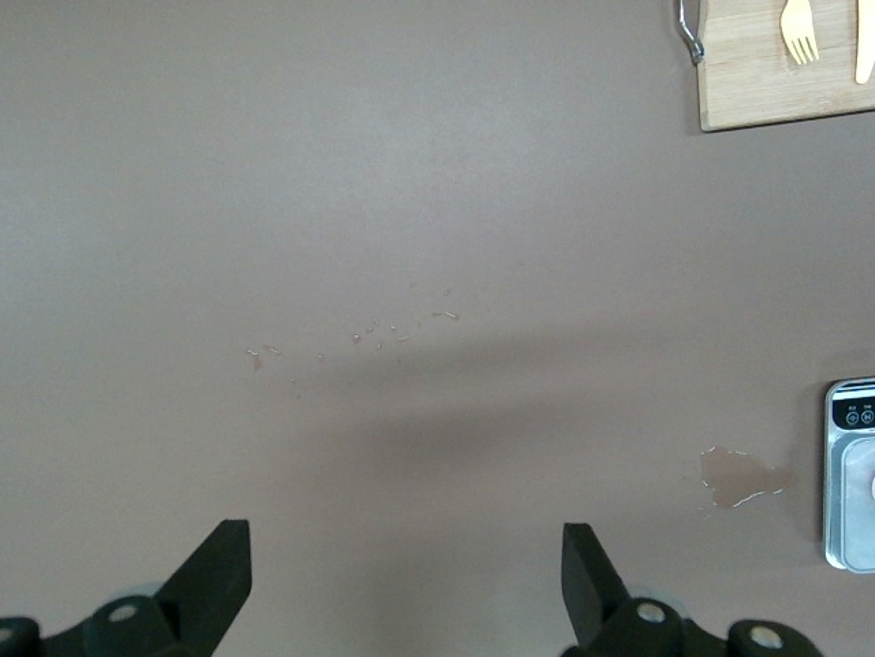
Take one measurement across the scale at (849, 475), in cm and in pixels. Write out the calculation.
True size ≈ 20.1 cm
Opposite edges: (849, 379), (849, 570)
Apparent size = 570 − 379 = 191 px
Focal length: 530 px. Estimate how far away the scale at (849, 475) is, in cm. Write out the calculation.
Distance = focal length × true size ÷ apparent size = 530 × 20.1 ÷ 191 = 55.8 cm
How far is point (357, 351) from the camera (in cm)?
53.4
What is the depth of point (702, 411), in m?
0.54
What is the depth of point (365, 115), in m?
0.49
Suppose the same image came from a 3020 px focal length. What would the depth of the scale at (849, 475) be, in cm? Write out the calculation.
Distance = focal length × true size ÷ apparent size = 3020 × 20.1 ÷ 191 = 317.8 cm
